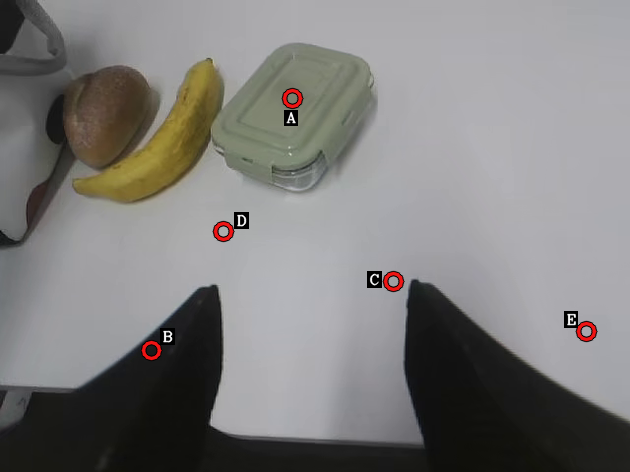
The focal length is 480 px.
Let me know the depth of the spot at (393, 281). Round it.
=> Around 36 centimetres.
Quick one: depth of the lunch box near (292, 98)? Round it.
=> Around 41 centimetres.
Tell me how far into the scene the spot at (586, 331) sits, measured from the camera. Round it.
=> Around 33 centimetres.
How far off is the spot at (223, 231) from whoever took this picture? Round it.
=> Around 41 centimetres.
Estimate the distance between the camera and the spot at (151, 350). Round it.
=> Around 9 centimetres.
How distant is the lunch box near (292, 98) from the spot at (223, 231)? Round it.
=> Around 13 centimetres.
